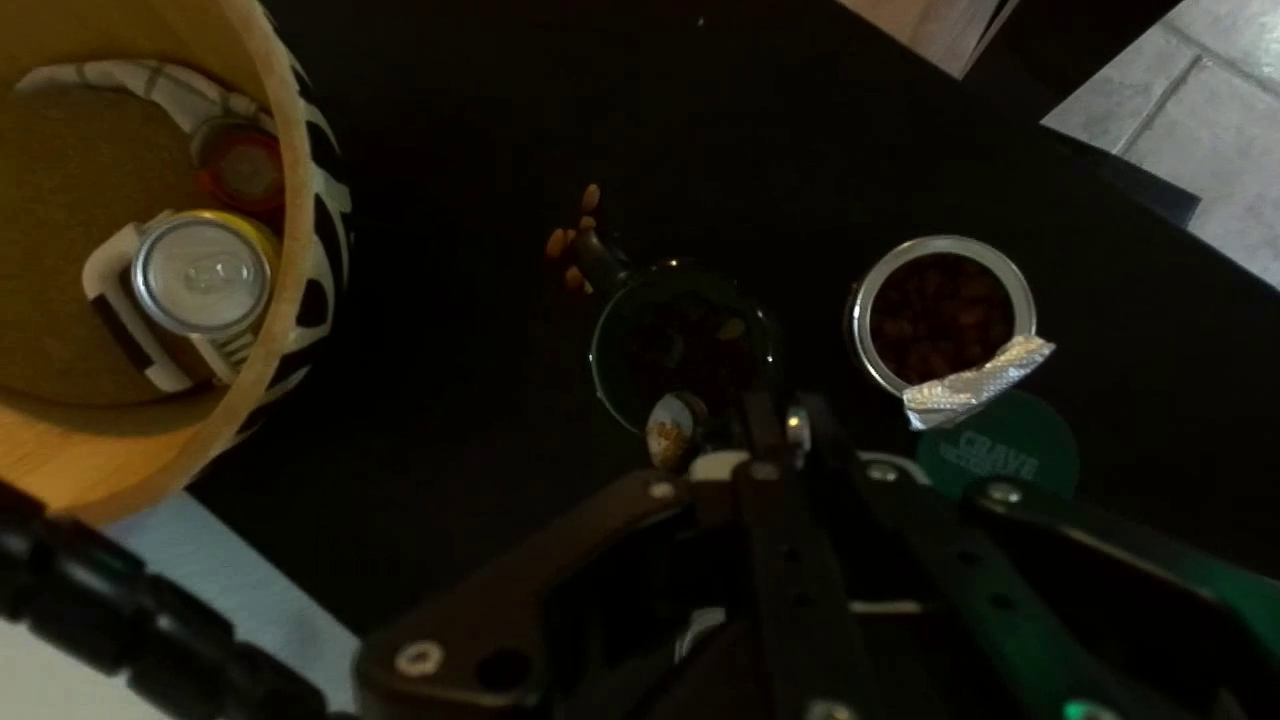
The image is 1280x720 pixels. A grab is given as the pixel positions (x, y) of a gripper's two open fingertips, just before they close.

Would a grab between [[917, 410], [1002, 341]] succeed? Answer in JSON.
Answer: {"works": false, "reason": "too_narrow"}

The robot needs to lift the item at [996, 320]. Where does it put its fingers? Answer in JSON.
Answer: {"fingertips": [[833, 358], [942, 227]]}

